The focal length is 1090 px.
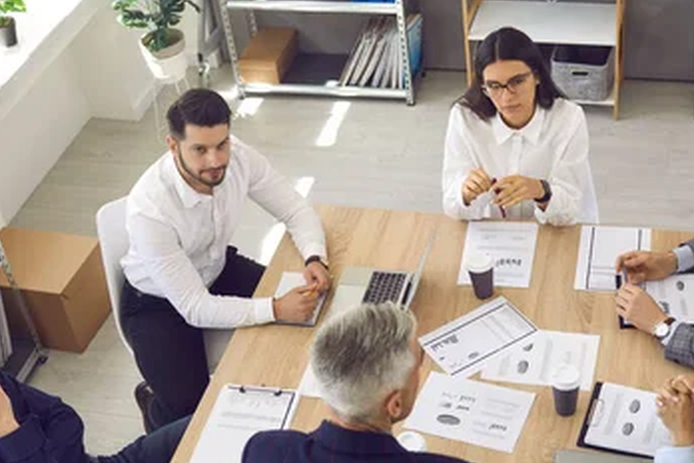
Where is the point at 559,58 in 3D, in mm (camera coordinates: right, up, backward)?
(932, 757, -4779)

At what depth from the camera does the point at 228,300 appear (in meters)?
2.93

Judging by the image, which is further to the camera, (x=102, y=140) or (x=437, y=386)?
(x=102, y=140)

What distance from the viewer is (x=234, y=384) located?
2655 millimetres

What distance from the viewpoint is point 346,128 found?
5.01 metres

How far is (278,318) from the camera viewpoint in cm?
282

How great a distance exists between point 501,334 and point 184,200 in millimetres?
963

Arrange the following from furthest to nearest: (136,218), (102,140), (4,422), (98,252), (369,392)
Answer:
1. (102,140)
2. (98,252)
3. (136,218)
4. (4,422)
5. (369,392)

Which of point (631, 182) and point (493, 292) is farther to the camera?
point (631, 182)

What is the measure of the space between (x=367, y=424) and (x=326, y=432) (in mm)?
75

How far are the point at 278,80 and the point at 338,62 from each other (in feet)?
1.11

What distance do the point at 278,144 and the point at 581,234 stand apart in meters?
2.22

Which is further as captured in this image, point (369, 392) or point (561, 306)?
point (561, 306)

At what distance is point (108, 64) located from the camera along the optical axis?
5150 millimetres

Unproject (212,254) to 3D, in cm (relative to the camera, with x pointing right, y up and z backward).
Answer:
(-40, -7, -326)

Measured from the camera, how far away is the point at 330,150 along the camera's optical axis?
487cm

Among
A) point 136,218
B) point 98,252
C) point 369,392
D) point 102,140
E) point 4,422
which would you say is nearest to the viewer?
point 369,392

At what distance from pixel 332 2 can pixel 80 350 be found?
1.91 m

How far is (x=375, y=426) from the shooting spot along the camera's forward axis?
1.91m

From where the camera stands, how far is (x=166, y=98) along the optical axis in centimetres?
535

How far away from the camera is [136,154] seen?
501 cm

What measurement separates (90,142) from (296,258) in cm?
235

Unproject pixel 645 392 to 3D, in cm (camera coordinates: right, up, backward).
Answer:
(69, -37, -246)
